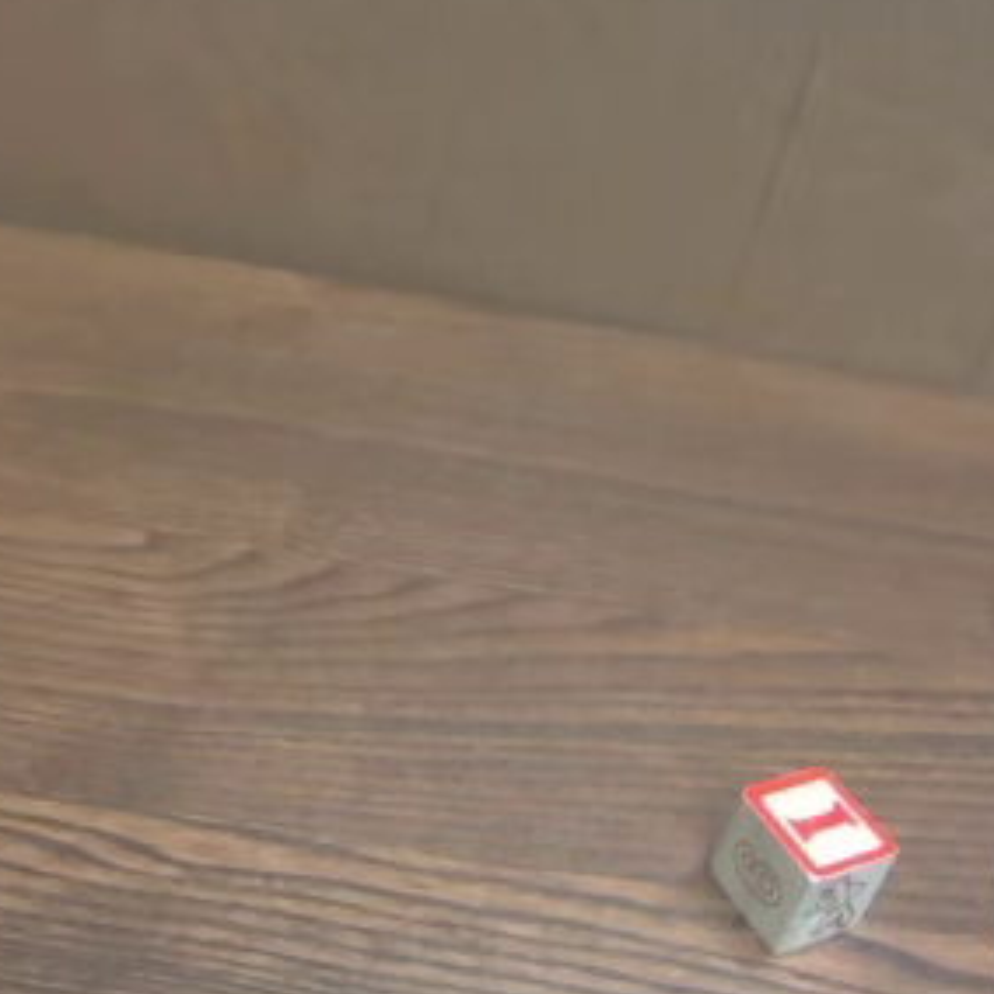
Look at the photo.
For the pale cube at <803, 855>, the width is 4.3cm.
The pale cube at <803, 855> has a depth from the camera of 27.9cm.
